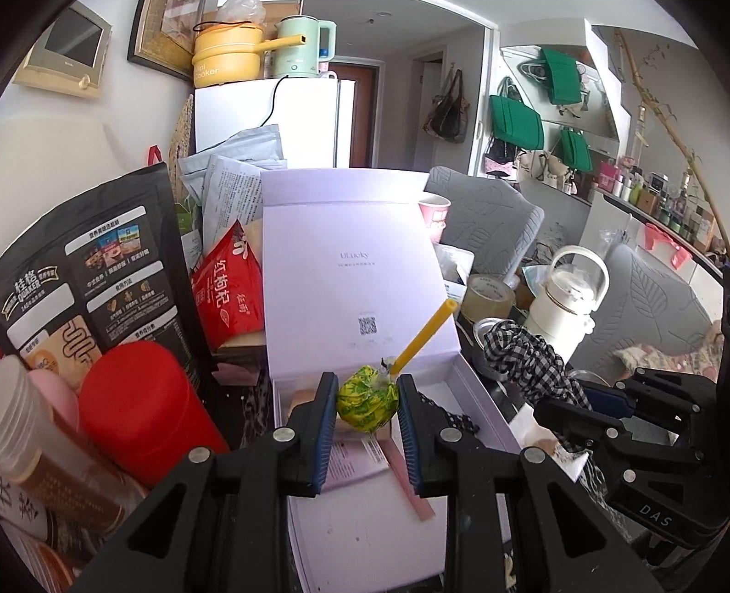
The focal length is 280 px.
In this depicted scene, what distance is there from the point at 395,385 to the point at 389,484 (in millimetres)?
190

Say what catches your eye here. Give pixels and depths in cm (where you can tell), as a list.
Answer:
- lollipop (365, 402): 10.2 cm
- red canister (136, 411): 12.4 cm
- open white box (485, 406): 27.2 cm
- black Quaker bag (90, 272)

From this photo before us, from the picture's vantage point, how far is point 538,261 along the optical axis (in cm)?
170.9

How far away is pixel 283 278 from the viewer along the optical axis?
1.017ft

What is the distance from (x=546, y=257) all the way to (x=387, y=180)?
5.964 feet

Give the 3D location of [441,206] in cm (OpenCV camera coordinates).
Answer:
(12.6, -15.0, 43.8)

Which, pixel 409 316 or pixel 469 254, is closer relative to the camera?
pixel 409 316

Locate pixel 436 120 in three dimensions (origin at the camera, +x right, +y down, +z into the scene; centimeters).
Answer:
(55.2, -137.2, 182.9)

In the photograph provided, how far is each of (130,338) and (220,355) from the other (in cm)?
12.0

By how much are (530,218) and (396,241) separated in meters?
0.349

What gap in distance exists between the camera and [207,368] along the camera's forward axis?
29.1cm

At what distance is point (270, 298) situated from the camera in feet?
0.978

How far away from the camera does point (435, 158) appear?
2.242m

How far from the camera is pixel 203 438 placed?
0.177 m

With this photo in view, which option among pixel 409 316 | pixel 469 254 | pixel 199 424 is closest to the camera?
pixel 199 424

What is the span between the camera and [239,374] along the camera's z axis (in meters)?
0.307

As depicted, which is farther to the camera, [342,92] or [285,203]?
[342,92]

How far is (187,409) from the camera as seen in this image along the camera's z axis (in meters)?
0.160
